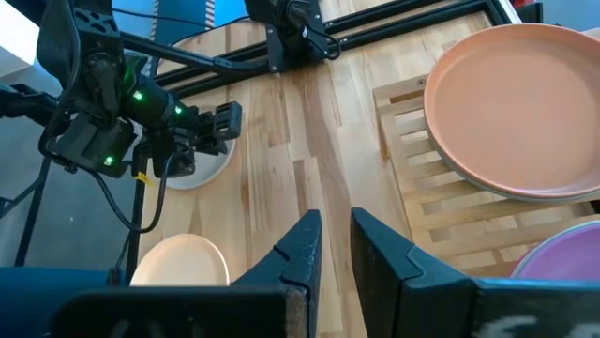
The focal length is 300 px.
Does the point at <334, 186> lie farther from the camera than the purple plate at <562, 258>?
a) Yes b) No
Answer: a) Yes
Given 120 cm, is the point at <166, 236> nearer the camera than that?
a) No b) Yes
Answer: b) Yes
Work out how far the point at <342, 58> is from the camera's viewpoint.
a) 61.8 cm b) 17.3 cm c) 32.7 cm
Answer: a) 61.8 cm
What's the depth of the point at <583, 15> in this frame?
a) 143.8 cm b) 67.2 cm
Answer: a) 143.8 cm
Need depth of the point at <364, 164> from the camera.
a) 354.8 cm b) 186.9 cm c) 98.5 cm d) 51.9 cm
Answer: d) 51.9 cm
